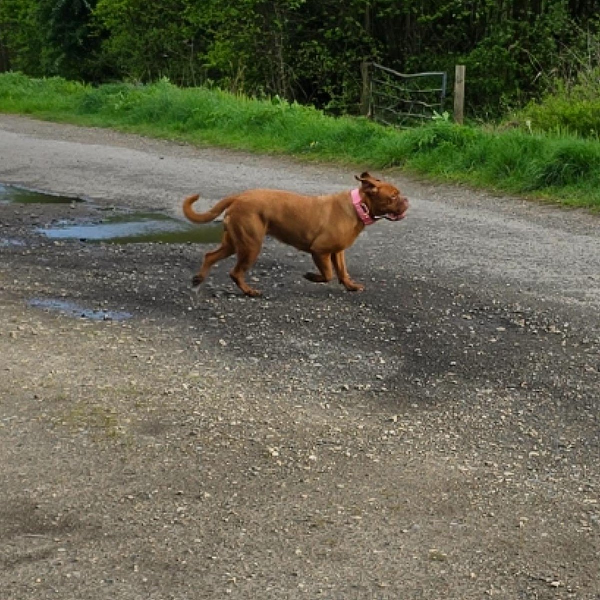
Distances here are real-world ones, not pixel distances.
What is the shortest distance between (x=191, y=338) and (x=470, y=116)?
51.3 feet

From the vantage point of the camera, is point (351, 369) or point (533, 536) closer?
point (533, 536)

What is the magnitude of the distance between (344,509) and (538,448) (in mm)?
1061

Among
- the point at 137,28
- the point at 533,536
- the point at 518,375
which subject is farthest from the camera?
the point at 137,28

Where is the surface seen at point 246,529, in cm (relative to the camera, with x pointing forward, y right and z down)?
(386, -20, 85)

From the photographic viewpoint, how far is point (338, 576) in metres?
3.54

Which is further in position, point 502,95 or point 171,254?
point 502,95

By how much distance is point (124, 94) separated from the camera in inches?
774

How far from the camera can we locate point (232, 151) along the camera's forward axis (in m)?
14.5

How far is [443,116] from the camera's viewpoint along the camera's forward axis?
13492 millimetres

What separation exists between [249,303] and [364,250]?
6.21ft

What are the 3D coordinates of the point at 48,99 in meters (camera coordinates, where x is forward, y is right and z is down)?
(21.95, -5.31, -4.22)

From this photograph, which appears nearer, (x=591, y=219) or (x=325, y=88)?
(x=591, y=219)

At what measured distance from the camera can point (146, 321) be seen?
21.1 ft

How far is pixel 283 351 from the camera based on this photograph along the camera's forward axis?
5848 mm

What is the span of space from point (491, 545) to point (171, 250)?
5.10 meters

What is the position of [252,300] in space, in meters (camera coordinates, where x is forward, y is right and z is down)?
(6.90, -0.32, 0.00)

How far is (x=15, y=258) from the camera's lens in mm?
8109

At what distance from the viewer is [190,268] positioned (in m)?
7.80

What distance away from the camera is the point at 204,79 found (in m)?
28.9

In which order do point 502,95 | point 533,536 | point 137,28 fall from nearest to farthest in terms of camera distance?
1. point 533,536
2. point 502,95
3. point 137,28

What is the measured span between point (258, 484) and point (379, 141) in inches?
380

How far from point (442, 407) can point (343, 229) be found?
2.16 metres
